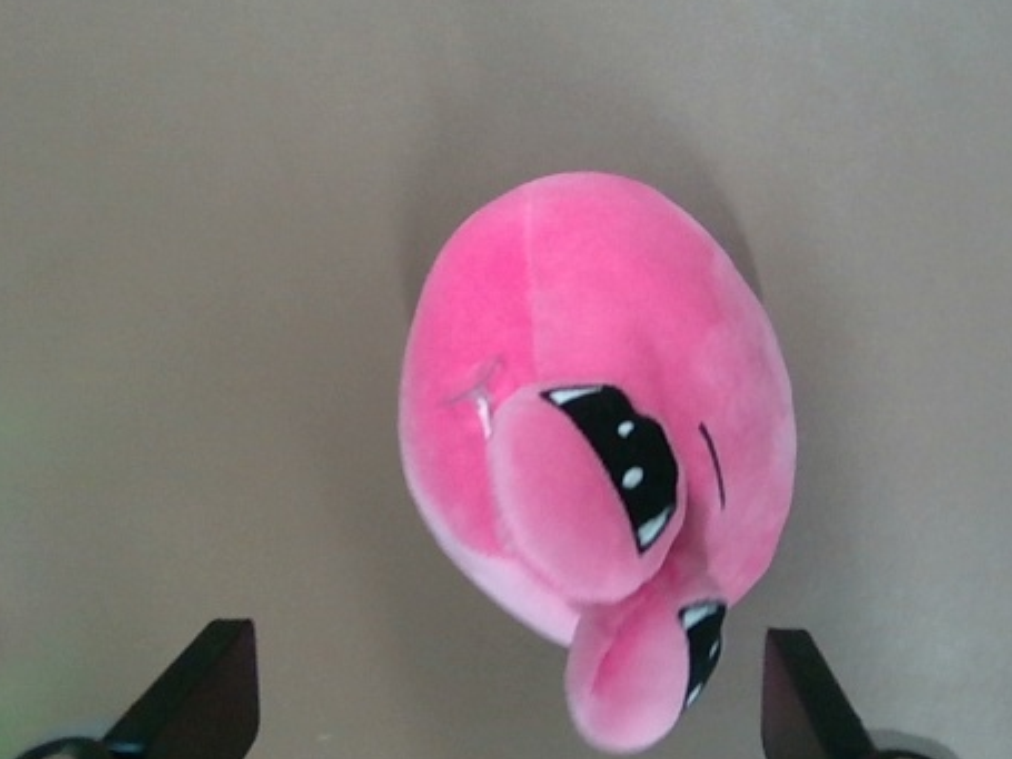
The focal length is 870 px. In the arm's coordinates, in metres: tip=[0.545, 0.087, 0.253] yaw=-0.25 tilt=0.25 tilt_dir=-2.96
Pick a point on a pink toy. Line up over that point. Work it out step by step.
Pink toy: pixel (599, 421)
Where the gripper would land: (576, 554)
Error right in the picture ≈ 0.002 m
Error up in the picture ≈ 0.029 m
Picture right, in the arm's axes = (cos(yaw), sin(yaw)) = (cos(-0.25), sin(-0.25)) = (0.969, -0.247)
Picture up, in the arm's axes = (-sin(yaw), cos(yaw)) = (0.247, 0.969)
Move = error right × picture right + error up × picture up = 0.002 × (0.969, -0.247) + 0.029 × (0.247, 0.969) = (0.009, 0.028) m
New position = tip + move = (0.545, 0.087) + (0.009, 0.028) = (0.554, 0.115) m
Distance to move = √(0.009² + 0.028²) = 0.029 m
Lined up before moving (within 0.02 m)? 0.029 ≥ 0.02, so no
